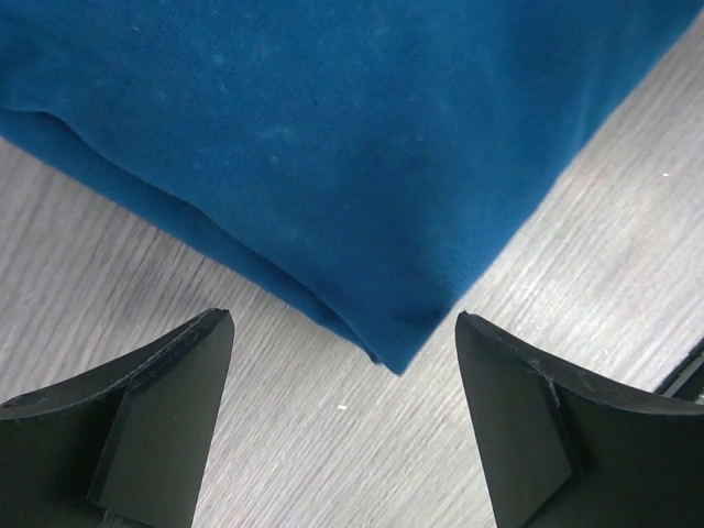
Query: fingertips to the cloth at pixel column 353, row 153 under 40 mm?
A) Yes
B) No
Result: B
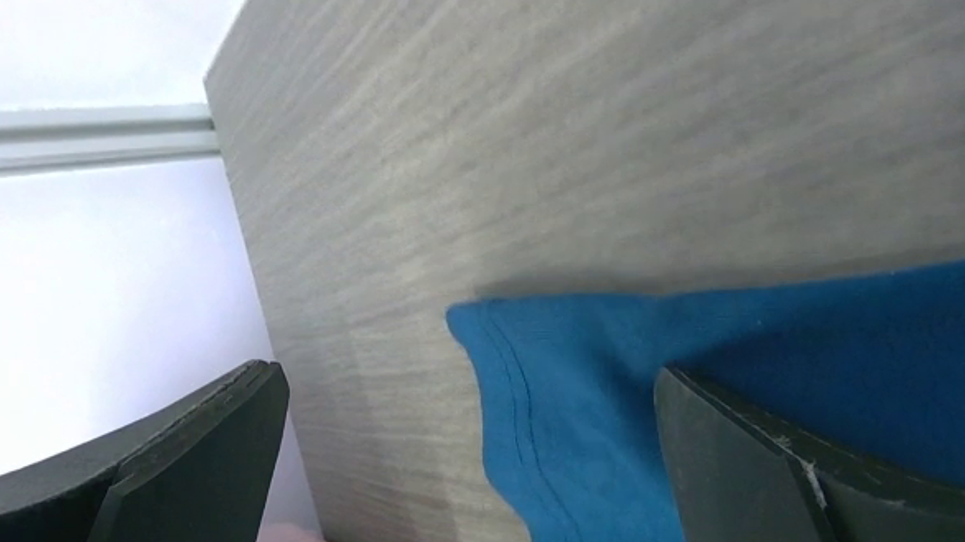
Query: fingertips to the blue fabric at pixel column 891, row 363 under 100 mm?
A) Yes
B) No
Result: A
